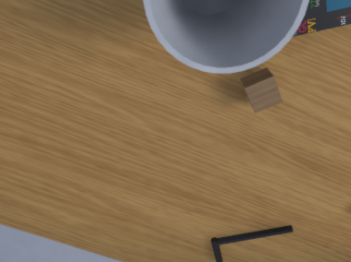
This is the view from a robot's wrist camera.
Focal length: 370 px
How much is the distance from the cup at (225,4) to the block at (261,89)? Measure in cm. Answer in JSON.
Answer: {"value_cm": 6.6}
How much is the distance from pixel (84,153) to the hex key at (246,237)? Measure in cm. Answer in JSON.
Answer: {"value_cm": 16.8}
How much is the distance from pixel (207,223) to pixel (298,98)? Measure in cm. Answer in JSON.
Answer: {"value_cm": 14.3}
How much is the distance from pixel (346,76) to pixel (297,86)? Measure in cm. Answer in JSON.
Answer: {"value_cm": 3.8}
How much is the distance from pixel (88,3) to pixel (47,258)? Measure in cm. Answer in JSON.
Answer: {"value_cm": 132.6}
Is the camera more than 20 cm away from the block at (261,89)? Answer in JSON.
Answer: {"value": true}
